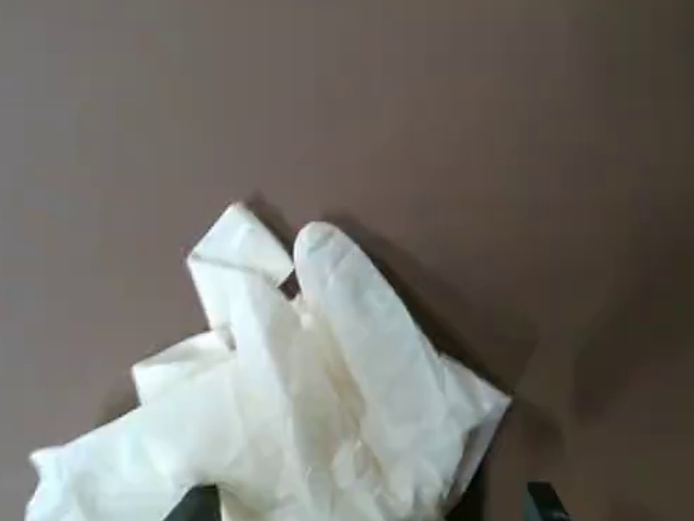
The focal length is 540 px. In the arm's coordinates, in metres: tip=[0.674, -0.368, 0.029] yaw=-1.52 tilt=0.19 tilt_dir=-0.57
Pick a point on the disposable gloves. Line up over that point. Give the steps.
Disposable gloves: at (335, 427)
Going straight down, the gripper lands at: (376, 492)
Error right in the picture ≈ -0.012 m
Error up in the picture ≈ 0.019 m
Picture right, in the arm's axes = (cos(yaw), sin(yaw)) = (cos(-1.52), sin(-1.52)) = (0.051, -0.999)
Picture up, in the arm's axes = (-sin(yaw), cos(yaw)) = (0.999, 0.051)
Move = error right × picture right + error up × picture up = -0.012 × (0.051, -0.999) + 0.019 × (0.999, 0.051) = (0.018, 0.013) m
Target = tip + move = (0.674, -0.368) + (0.018, 0.013) = (0.692, -0.355) m
Distance to move = √(0.018² + 0.013²) = 0.022 m
Lined up before moving (within 0.02 m)? 0.022 ≥ 0.02, so no
